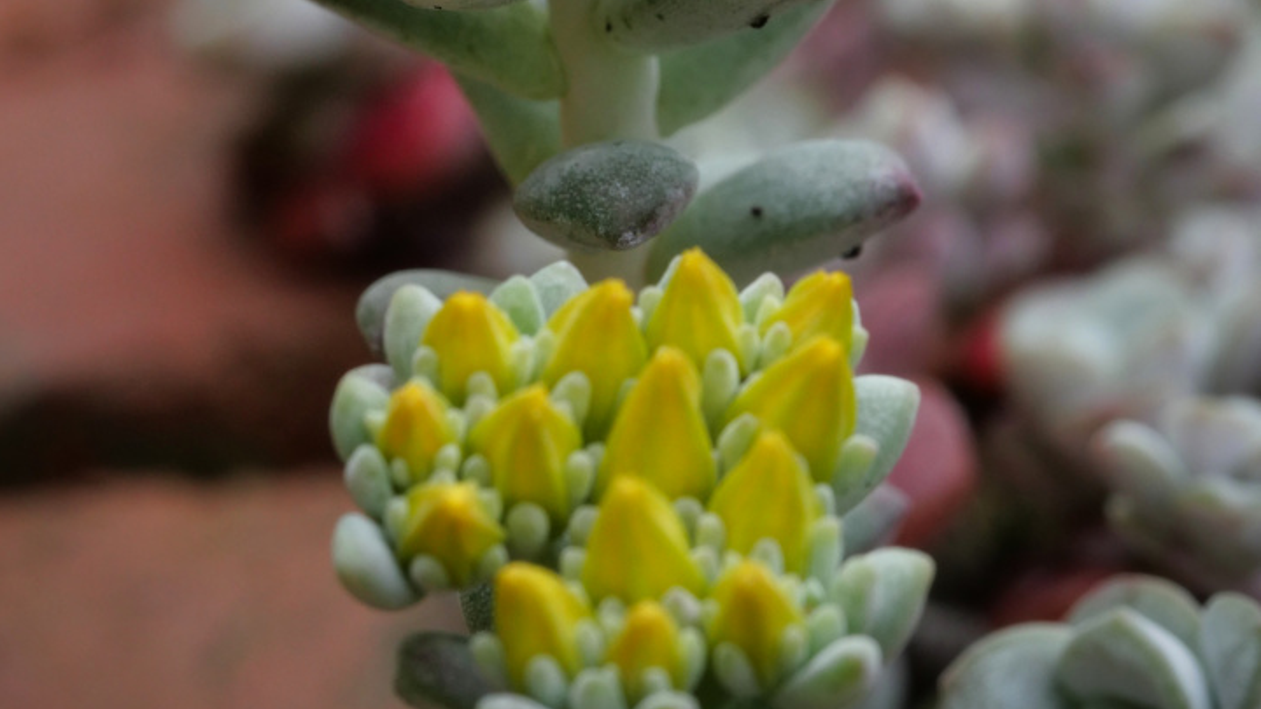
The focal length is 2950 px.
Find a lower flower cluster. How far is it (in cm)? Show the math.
Pixel: (633, 503)
Edges: (333, 424), (929, 578)
Size in the image = sqrt((929 - 333)^2 + (578 - 424)^2) = 616 px
True size: about 2.7 cm
Distance from the camera = focal length * true size / size in the image = 2950 * 2.7 / 616 = 12.9 cm
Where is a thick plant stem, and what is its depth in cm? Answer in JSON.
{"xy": [599, 90], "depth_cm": 15.3}
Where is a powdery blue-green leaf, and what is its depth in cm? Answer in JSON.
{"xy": [429, 32], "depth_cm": 15.2}
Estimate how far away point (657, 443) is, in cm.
12.8
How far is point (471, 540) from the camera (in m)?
0.126
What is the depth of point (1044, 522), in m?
0.206
